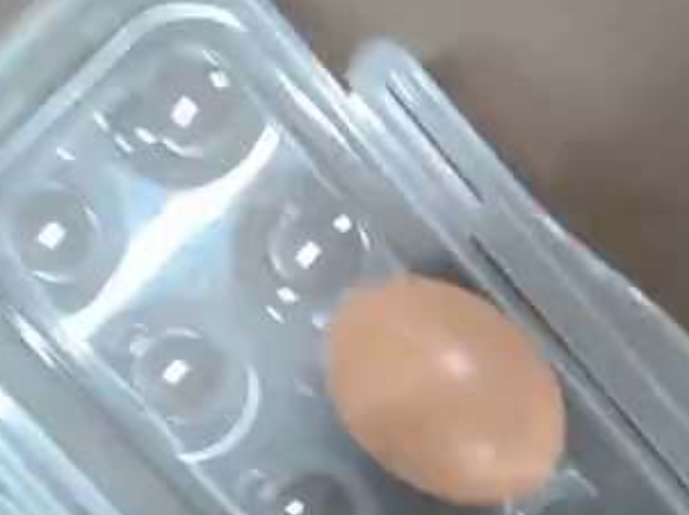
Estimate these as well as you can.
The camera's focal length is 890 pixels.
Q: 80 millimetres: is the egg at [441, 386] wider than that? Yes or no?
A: No
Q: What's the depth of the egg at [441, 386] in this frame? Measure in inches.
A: Somewhere near 7 inches.
